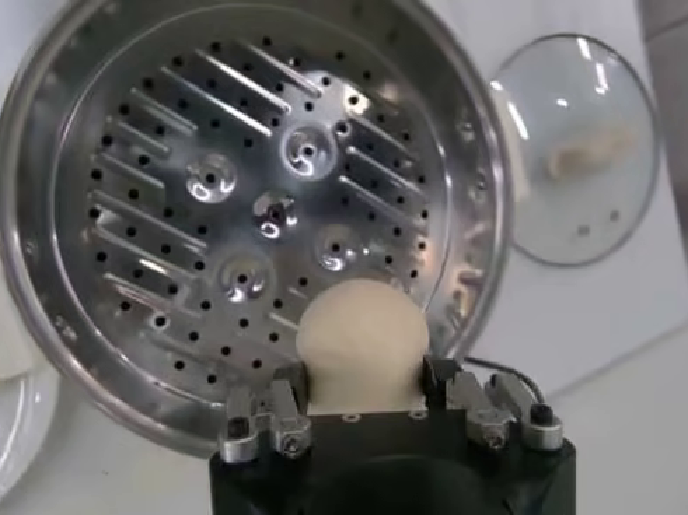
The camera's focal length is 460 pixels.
Pixel 297,79 nearer to the lens than pixel 70,469? Answer yes or no. Answer: yes
Estimate depth: pixel 667,416. [cm] Just the number. Answer: 47.8
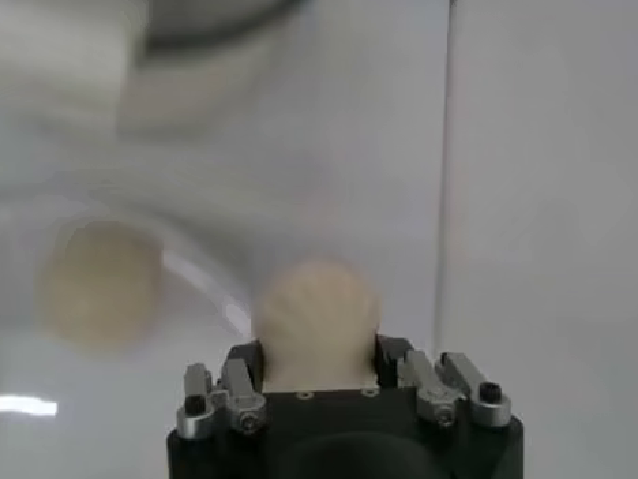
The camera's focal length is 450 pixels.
Pixel 367,101 nearer to the lens than pixel 243,322? Answer yes or no. Answer: no
Estimate depth: pixel 596,279. [cm] Just the number. Answer: 47.0
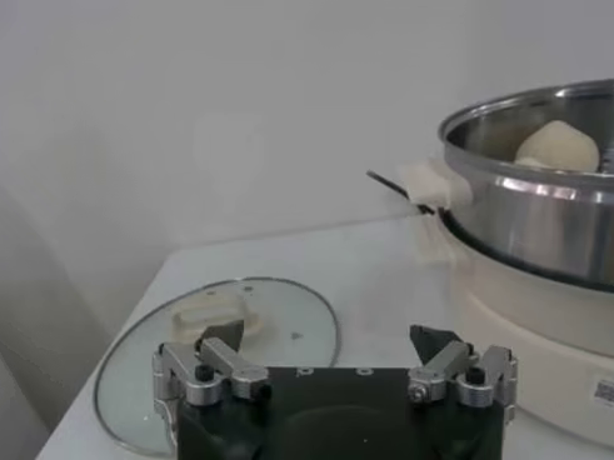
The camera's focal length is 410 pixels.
Pixel 545,428 nearer to the lens than pixel 604,428? Answer yes or no. Answer: no
Estimate depth: pixel 493,310. [cm] Just the number. Answer: 32.6
